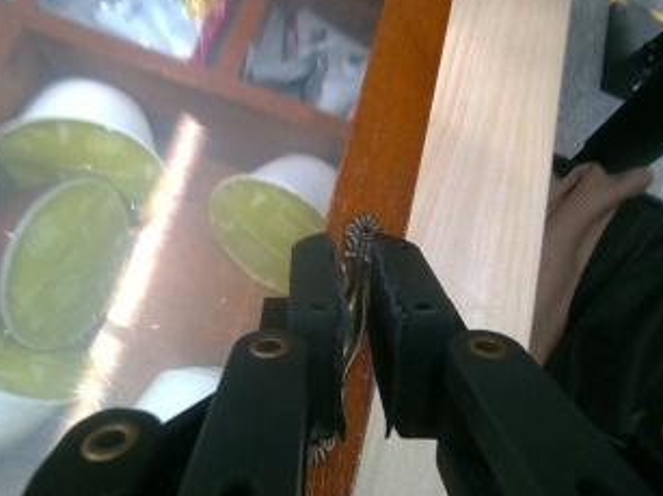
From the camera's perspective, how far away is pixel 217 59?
0.154 meters

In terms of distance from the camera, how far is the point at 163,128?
15.0 cm

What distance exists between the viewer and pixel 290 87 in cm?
15.9

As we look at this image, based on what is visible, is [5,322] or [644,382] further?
[644,382]

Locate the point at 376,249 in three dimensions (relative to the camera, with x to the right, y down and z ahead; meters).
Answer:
(0.010, 0.000, 0.106)

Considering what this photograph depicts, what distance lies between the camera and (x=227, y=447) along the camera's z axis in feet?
0.178

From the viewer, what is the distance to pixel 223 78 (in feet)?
0.495

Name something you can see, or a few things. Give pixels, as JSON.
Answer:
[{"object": "thin metal clasp", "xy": [353, 268]}]

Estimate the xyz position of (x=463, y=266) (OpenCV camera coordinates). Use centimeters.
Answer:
(6.0, 0.8, 21.9)

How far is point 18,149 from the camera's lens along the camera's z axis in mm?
132

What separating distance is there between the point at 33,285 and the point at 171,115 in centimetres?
6.7

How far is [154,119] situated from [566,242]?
244 millimetres

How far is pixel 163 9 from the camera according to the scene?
15.7 centimetres

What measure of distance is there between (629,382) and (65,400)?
0.267m

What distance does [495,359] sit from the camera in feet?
0.232

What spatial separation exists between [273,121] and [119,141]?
4.8 centimetres

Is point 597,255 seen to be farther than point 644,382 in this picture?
Yes

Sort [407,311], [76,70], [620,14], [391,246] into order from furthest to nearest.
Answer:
[620,14] > [76,70] > [391,246] > [407,311]
